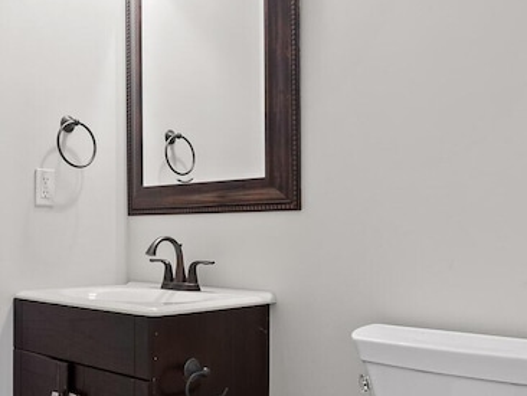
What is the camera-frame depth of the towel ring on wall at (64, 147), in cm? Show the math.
Opposite edges: (75, 117), (75, 170)
Actual span across the line of sight ≈ 16.1 cm
Span in the image = 170 - 117 = 53 px
Focal length ≈ 700 px
Depth = focal length · actual span / span in the image = 700 · 16.1 / 53 = 212.6 cm
